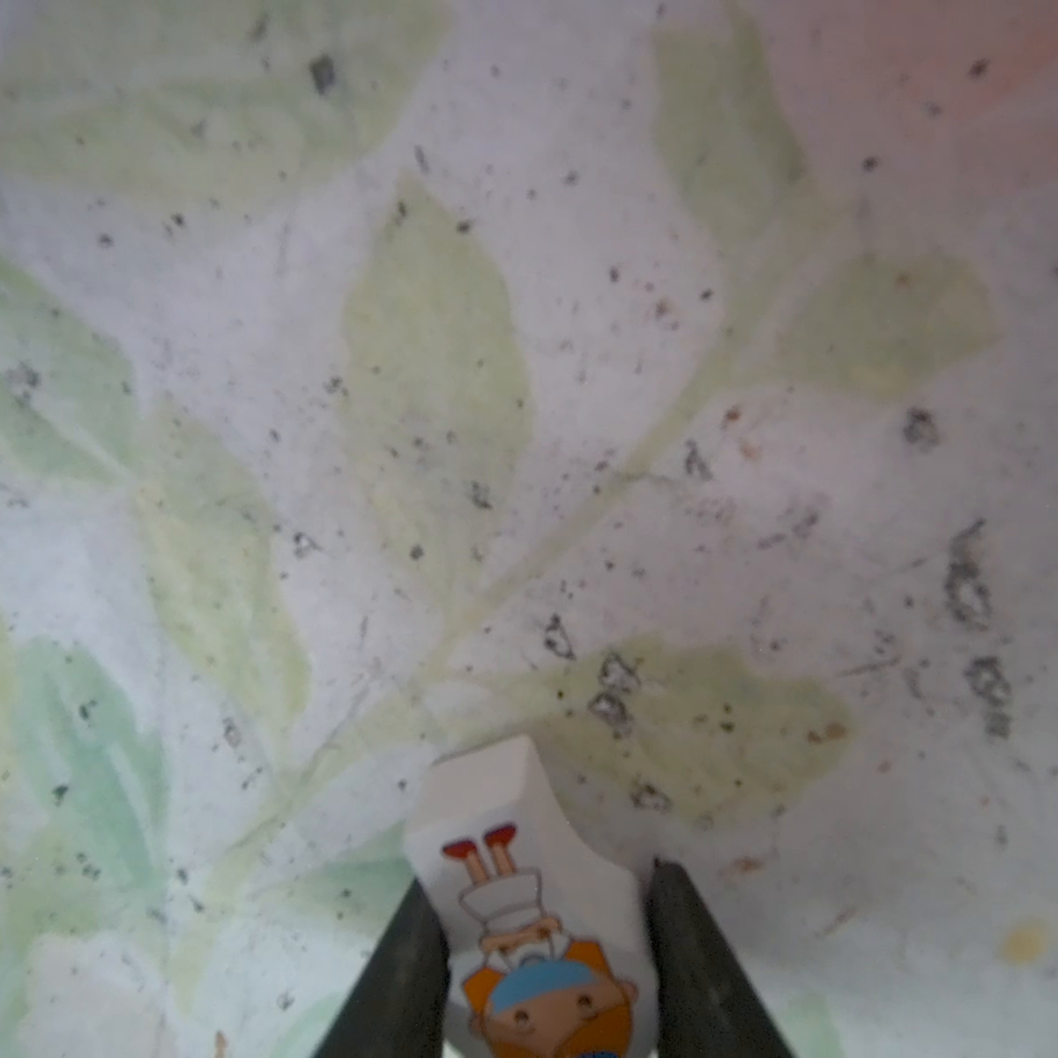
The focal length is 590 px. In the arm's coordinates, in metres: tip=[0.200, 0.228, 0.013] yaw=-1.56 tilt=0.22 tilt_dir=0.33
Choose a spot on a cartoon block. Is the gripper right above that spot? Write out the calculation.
Cartoon block: at (516, 799)
Where the gripper would land: (545, 899)
Gap right in the picture ≈ -0.003 m
Gap up in the picture ≈ 0.023 m
Picture right, in the arm's axes = (cos(yaw), sin(yaw)) = (cos(-1.56), sin(-1.56)) = (0.011, -1.000)
Picture up, in the arm's axes = (-sin(yaw), cos(yaw)) = (1.000, 0.011)
Move = gap right × picture right + gap up × picture up = -0.003 × (0.011, -1.000) + 0.023 × (1.000, 0.011) = (0.023, 0.003) m
New position = tip + move = (0.200, 0.228) + (0.023, 0.003) = (0.223, 0.231) m
Distance to move = √(0.023² + 0.003²) = 0.023 m
Lined up (within 0.02 m)? 0.023 ≥ 0.02, so no
